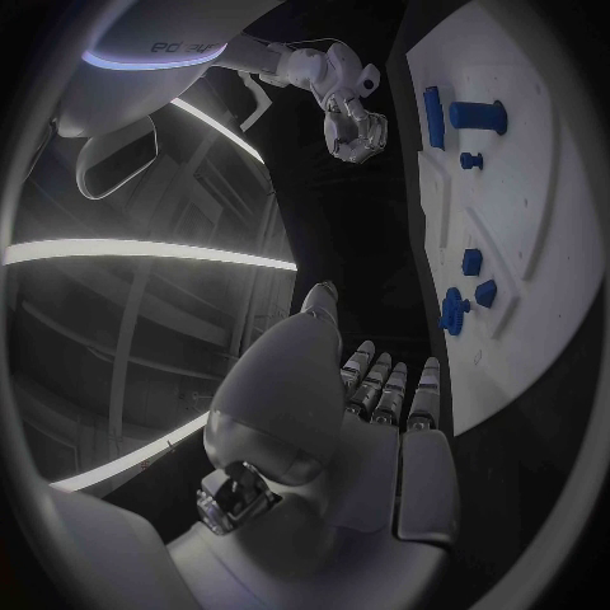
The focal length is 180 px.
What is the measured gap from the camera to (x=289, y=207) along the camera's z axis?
1499 mm

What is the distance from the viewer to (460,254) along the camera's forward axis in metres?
0.167

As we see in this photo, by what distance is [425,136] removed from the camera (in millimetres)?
202

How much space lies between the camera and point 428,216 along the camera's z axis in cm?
25.0

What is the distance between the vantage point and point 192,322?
1.757 metres

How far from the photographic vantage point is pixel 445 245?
213mm

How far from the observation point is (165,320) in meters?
1.484

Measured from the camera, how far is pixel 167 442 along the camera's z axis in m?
0.857

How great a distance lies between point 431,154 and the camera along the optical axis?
0.640 ft
